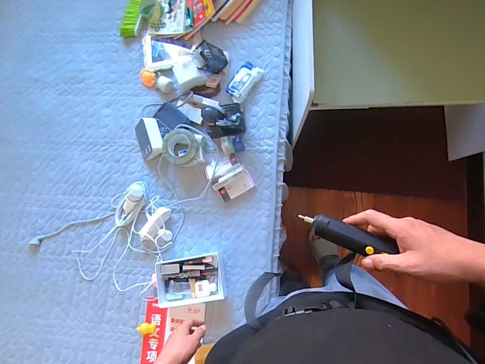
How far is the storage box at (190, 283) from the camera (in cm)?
93.2
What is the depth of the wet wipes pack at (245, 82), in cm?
100.3
